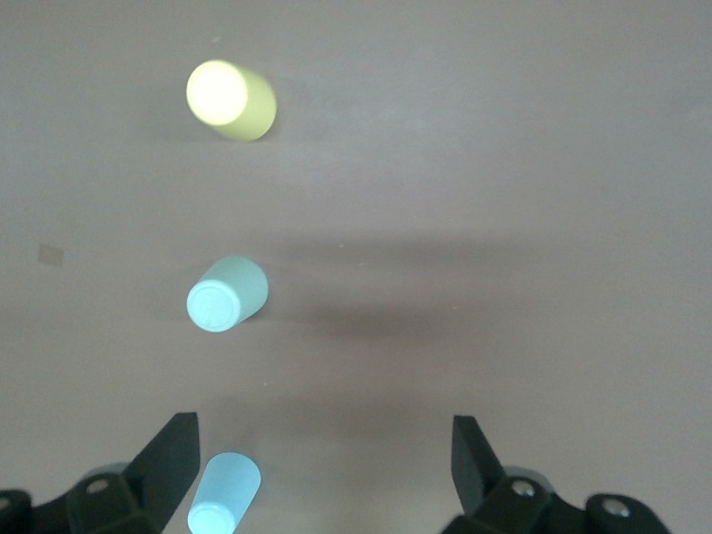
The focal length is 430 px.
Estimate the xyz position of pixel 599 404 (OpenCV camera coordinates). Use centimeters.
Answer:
(30.4, 17.2, 54.0)

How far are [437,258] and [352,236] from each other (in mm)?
104

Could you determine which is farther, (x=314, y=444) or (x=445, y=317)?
(x=314, y=444)

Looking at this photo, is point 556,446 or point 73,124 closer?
point 73,124

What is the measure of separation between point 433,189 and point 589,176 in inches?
6.90

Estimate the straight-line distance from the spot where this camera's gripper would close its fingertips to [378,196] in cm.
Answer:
36.0

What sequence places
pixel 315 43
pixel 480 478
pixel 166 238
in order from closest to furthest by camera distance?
1. pixel 480 478
2. pixel 315 43
3. pixel 166 238

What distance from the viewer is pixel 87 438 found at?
573 mm

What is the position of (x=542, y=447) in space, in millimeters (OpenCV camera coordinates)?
(239, 233, 556)

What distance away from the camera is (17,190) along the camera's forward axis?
50.3 centimetres

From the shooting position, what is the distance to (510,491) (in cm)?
10.5

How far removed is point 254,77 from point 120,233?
0.25 metres

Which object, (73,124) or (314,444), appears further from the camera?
(314,444)

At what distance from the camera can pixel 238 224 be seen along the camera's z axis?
505 millimetres

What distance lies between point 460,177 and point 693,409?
421 millimetres

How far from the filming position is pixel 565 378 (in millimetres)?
534

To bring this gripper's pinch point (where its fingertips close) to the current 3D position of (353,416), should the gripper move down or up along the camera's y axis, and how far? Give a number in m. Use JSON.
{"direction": "down", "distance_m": 0.131}

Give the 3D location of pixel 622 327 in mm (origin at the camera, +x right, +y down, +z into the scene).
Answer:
(320, 71, 518)

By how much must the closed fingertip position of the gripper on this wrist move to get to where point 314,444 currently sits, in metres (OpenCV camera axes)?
(-0.048, 0.172, 0.401)

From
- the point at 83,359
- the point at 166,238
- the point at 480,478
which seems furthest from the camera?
the point at 83,359

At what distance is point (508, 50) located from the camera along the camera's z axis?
0.46m

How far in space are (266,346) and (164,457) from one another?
421 millimetres

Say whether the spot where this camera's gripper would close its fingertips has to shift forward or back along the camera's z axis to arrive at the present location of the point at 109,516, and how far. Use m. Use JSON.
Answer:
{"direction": "back", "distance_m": 0.068}

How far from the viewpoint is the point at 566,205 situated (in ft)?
1.60

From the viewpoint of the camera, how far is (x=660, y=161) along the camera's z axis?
1.560 ft

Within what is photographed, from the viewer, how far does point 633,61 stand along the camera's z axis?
455mm

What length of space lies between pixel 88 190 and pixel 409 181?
37.6 cm
